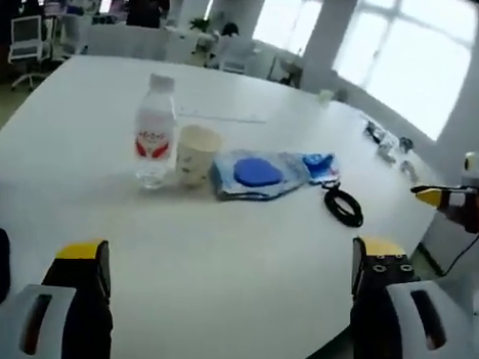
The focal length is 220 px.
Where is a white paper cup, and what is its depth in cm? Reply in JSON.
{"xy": [199, 143], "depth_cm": 33.7}
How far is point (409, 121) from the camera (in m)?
1.701
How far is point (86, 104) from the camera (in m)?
0.476
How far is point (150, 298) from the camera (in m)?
0.189
